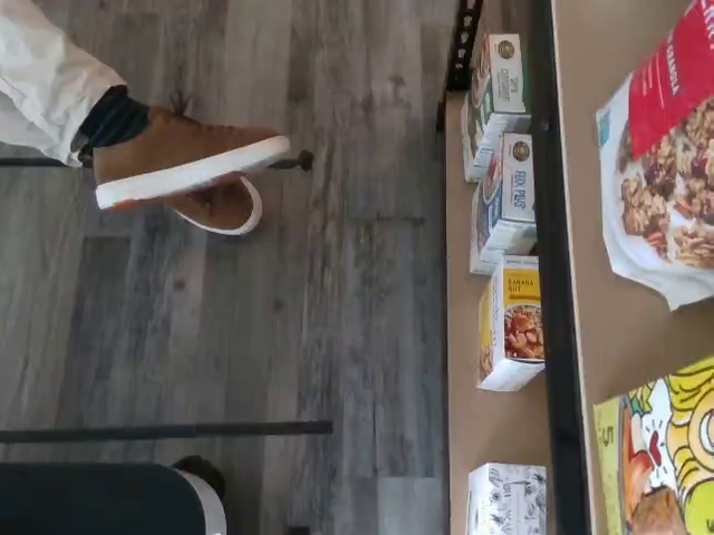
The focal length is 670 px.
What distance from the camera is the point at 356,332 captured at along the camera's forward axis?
108.1cm

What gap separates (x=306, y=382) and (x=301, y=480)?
14.7 centimetres

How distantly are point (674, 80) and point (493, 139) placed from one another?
2.159 feet

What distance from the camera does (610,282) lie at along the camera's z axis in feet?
1.12

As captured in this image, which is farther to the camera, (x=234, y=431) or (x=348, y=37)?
(x=348, y=37)

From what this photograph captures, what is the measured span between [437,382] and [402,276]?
0.18 m

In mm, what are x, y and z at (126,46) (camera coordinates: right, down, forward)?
(-459, -447, 1297)

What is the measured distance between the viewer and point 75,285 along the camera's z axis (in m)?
1.12

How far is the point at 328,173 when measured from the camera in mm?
1184

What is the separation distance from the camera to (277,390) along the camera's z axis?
1.05 metres

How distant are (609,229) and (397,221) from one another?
2.683 ft

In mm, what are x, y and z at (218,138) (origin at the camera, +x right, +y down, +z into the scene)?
(-213, -202, 967)

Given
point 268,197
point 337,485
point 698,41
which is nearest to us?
point 698,41

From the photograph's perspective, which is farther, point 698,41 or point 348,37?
point 348,37

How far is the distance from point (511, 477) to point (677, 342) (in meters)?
0.47

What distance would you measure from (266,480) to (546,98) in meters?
0.77

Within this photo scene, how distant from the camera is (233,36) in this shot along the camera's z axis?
1298mm

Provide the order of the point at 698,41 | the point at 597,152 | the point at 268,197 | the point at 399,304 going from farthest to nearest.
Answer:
1. the point at 268,197
2. the point at 399,304
3. the point at 597,152
4. the point at 698,41

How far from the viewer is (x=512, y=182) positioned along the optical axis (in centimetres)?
85.3

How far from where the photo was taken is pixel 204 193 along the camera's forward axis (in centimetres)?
109.0

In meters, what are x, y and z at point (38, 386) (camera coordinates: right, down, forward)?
(-0.516, 0.167, 1.066)

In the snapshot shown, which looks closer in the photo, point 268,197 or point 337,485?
point 337,485

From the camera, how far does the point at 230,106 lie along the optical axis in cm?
124.0
